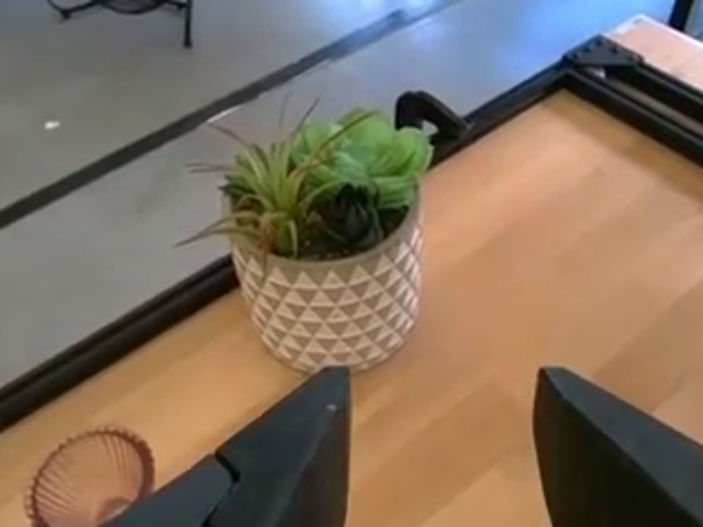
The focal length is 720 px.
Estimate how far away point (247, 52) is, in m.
2.416
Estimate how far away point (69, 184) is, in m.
1.996
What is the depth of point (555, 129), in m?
0.705
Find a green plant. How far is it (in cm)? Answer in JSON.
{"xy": [320, 187], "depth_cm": 43.1}
